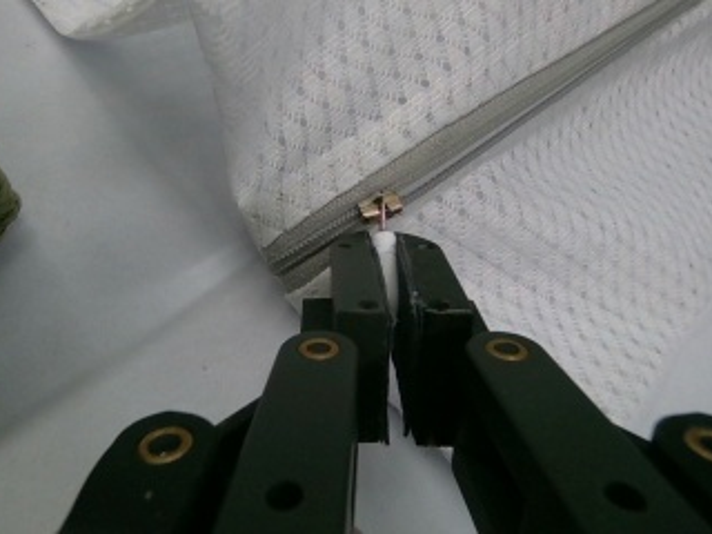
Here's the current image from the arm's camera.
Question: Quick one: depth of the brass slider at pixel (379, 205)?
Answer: ~4.5 in

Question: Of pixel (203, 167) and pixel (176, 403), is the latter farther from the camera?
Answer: nope

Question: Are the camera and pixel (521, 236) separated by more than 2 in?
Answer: yep

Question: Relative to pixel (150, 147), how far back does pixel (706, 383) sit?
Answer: ~0.9 in

